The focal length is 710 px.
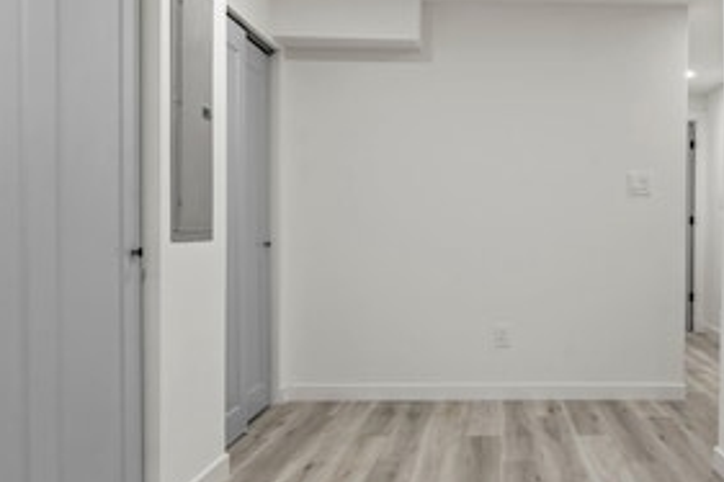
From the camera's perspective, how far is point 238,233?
395 cm

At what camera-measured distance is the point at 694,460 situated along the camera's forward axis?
3085mm

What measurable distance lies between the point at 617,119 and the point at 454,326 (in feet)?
5.51

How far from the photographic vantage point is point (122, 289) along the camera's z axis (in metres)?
2.44

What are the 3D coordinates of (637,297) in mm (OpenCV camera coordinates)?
(1770, 361, 4264)

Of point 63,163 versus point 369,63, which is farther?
point 369,63

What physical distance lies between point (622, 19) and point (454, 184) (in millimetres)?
1505

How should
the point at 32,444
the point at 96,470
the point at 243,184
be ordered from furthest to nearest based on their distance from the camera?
the point at 243,184 → the point at 96,470 → the point at 32,444

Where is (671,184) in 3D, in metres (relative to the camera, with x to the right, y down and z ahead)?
(1.97, -0.36, 4.20)

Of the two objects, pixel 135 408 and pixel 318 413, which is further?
pixel 318 413

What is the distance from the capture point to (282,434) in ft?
12.9

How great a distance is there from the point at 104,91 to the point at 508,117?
8.97 ft

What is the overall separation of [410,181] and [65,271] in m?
2.70

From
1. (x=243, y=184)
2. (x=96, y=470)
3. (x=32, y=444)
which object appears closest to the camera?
(x=32, y=444)

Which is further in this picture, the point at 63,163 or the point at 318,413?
the point at 318,413

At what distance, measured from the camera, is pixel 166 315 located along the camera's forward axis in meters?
2.62

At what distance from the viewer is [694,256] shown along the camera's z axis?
6.69m

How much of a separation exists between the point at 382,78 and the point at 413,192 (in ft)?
2.43

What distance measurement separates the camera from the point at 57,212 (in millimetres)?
2069

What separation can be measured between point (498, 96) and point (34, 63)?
3.03 m

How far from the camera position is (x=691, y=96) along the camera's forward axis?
21.7 feet

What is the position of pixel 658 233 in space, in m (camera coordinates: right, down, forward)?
(1.90, -0.05, 4.24)

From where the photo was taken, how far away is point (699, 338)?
21.2 feet
